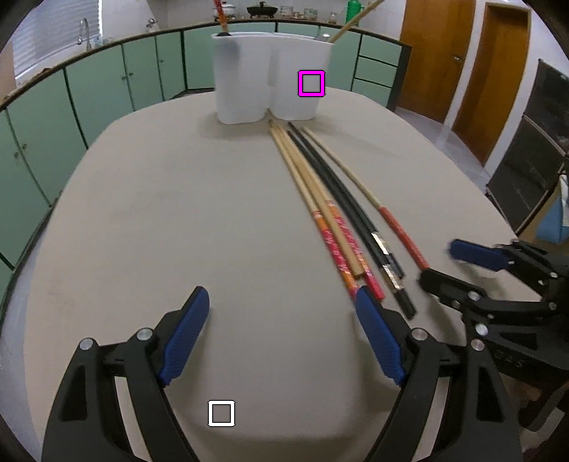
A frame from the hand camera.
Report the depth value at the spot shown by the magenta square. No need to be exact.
247 mm

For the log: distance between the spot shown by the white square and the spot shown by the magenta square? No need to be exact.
336 mm

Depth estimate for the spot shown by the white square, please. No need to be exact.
84 mm

